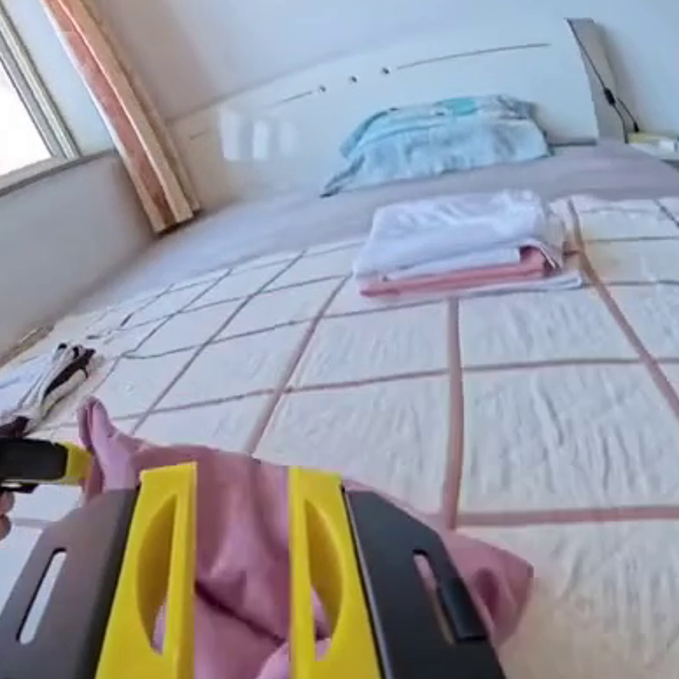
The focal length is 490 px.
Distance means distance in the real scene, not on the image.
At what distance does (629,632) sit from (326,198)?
87.42 inches

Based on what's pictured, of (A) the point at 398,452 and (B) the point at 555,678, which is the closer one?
(B) the point at 555,678

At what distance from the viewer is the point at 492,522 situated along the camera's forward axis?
15.22 inches

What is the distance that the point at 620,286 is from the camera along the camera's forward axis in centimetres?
76.4

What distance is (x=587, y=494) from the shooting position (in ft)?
1.271

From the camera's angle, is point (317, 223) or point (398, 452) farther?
point (317, 223)

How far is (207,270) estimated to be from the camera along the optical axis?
5.425 feet

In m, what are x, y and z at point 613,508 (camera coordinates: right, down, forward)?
(0.233, 0.118, 0.367)

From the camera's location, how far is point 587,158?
193.7 cm

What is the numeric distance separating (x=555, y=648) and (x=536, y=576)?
5.9 centimetres

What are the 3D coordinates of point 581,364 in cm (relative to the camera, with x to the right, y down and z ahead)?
(29.1, 1.1, 57.6)

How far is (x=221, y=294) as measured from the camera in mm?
1294

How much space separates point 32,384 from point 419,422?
873mm

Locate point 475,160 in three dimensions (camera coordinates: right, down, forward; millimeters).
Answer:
(607, -828, 2228)

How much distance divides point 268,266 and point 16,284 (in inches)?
53.09

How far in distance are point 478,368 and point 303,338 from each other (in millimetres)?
331

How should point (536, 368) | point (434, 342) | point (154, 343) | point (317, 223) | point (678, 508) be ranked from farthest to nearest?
point (317, 223) > point (154, 343) > point (434, 342) > point (536, 368) > point (678, 508)

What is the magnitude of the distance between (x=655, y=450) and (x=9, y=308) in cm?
229.2

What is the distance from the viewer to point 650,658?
0.828ft

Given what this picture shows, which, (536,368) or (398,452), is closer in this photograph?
(398,452)

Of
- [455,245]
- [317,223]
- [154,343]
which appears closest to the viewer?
[455,245]

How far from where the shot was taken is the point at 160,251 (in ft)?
8.058

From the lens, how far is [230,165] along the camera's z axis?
3.087 meters
